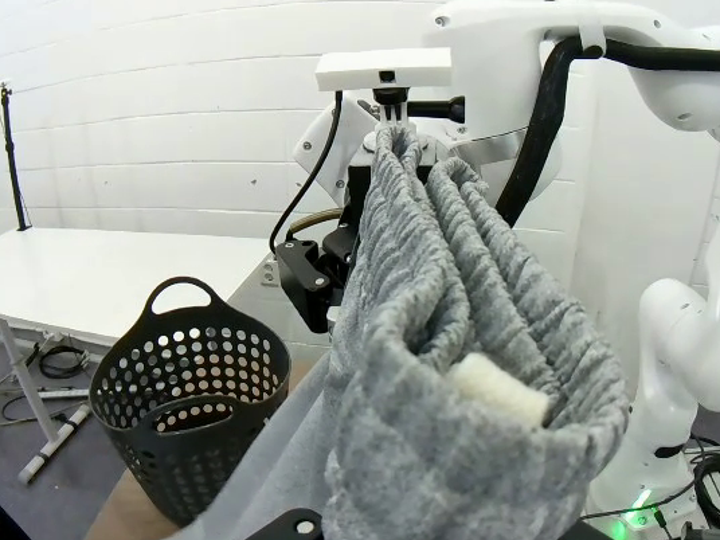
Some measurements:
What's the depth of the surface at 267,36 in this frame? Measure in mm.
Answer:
1625 millimetres.
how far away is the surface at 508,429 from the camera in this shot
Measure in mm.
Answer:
66 millimetres.
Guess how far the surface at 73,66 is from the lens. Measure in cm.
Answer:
166.0 centimetres.
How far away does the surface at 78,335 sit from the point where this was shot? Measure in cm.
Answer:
95.7 centimetres.
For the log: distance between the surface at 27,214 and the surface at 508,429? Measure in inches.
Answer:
98.6 inches.
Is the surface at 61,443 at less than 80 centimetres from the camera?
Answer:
No.
